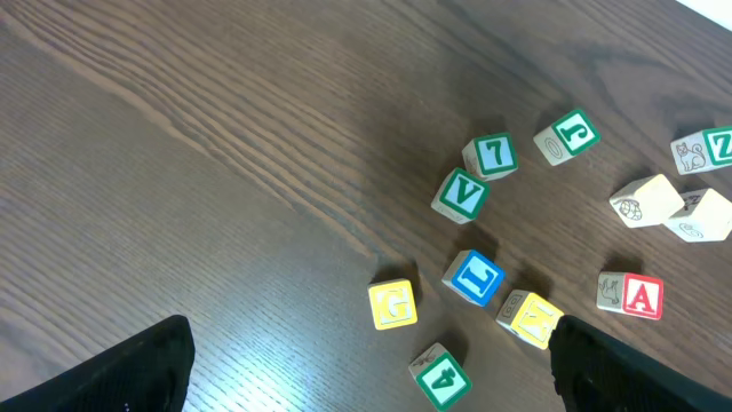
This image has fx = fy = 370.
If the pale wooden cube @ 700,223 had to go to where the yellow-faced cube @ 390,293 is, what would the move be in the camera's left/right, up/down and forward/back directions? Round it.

Left: 9 inches, down: 2 inches, back: 1 inch

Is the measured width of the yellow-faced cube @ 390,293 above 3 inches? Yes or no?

No

